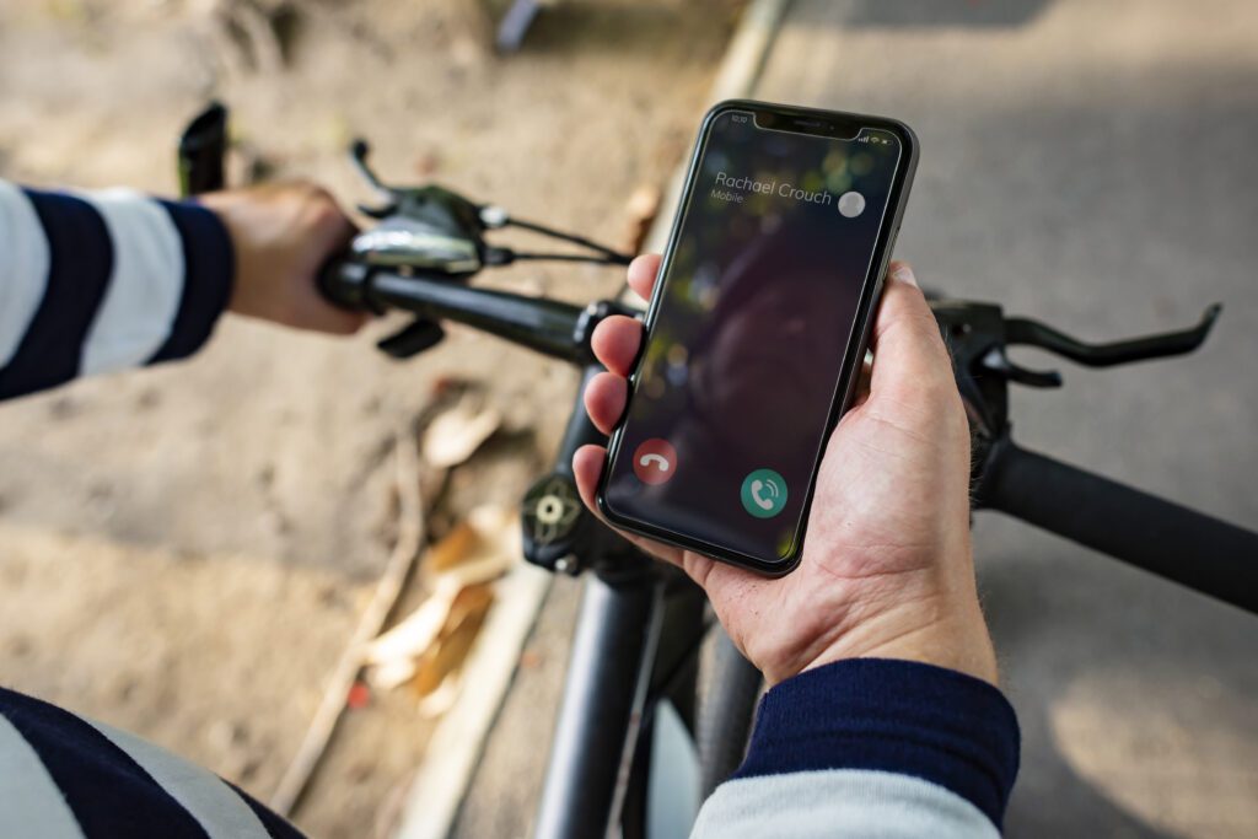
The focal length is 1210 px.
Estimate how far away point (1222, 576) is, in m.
0.415
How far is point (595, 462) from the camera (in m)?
0.436
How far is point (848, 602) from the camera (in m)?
0.384
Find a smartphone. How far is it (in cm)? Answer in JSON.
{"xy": [756, 327], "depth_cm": 42.1}
